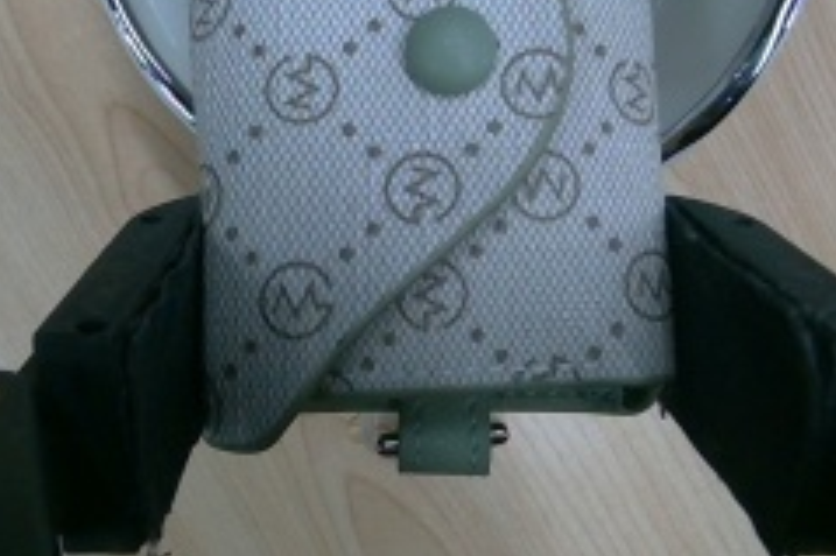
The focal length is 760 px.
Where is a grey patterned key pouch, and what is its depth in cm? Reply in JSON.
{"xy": [421, 15], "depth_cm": 8.5}
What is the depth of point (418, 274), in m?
0.083
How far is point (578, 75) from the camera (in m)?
0.086
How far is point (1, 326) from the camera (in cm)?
20.6
